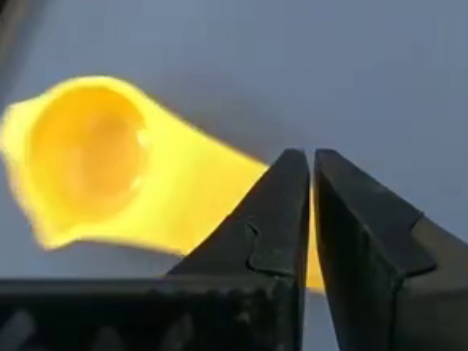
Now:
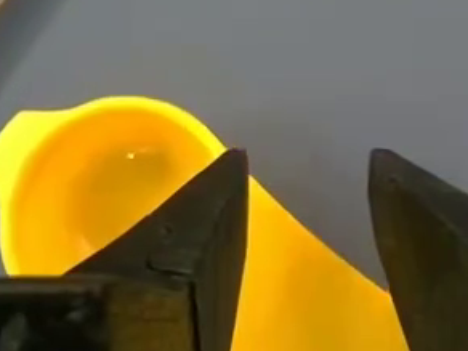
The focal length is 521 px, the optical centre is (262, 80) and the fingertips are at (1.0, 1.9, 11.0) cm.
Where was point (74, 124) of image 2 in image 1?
[53, 104]
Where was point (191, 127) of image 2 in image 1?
[131, 95]
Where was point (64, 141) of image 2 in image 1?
[50, 118]
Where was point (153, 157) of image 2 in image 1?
[110, 118]
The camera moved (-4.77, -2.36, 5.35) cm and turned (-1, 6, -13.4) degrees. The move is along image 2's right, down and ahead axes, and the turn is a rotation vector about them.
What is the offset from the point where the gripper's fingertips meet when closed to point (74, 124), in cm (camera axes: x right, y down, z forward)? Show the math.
Same point in image 1: (53, 104)
Lens distortion: small
Without the rotation = (53, 104) rotated by (1, -6, 13.4) degrees = (-12, 38)
Shift in x = -12 − 74 = -86 px
Pixels from centre = -12 − 262 = -274 px
Depth = (focal length × move right − pixels from centre × move ahead) / shift = (521 × (-4.77) − (-274) × 5.35) / (-86) = (-2485.17 − (-1465.9)) / (-86) = -1019.27 / (-86) = 11.9 cm
Right of the camera = (x − centre x) × depth / focal length = (74 − 262) × 11.9 / 521 = -4.3 cm
Down from the camera = (y − centre y) × depth / focal length = (124 − 80) × 11.9 / 521 = 1.0 cm
From the fingertips = (right, down, depth) − fingertips = (-4.3, 1.0, 11.9) − (1.0, 1.9, 11.0) = (-5.3, -0.9, 0.9) cm
Between the fingers? no
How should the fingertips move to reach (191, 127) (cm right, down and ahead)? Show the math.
Same point in image 1: (131, 95)
Lens distortion: small
Without the rotation = (131, 95) rotated by (1, -6, 13.4) degrees = (73, 48)
Shift in x = 73 − 191 = -118 px
Pixels from centre = 73 − 262 = -189 px
Depth = (focal length × move right − pixels from centre × move ahead) / shift = (521 × (-4.77) − (-189) × 5.35) / (-118) = (-2485.17 − (-1011.15)) / (-118) = -1474.02 / (-118) = 12.5 cm
Right of the camera = (x − centre x) × depth / focal length = (191 − 262) × 12.5 / 521 = -1.7 cm
Down from the camera = (y − centre y) × depth / focal length = (127 − 80) × 12.5 / 521 = 1.1 cm
From the fingertips = (right, down, depth) − fingertips = (-1.7, 1.1, 12.5) − (1.0, 1.9, 11.0) = (-2.7, -0.8, 1.5) cm
Between the fingers? no
